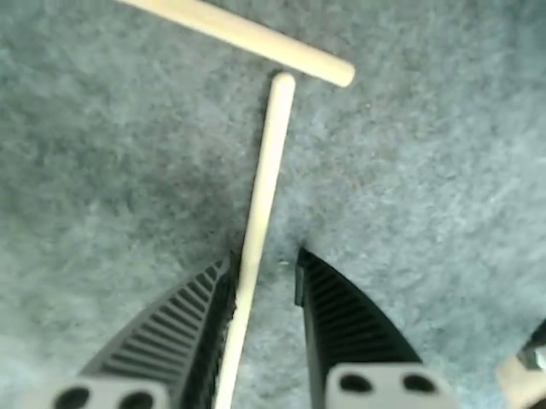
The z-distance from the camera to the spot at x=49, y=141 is 0.11 m.
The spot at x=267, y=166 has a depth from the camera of 0.12 m.
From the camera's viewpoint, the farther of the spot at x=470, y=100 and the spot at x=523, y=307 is the spot at x=523, y=307.
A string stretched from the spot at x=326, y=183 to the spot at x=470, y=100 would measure 0.05 m.
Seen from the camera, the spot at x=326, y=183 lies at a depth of 0.12 m.
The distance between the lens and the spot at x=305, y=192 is 0.12 m.
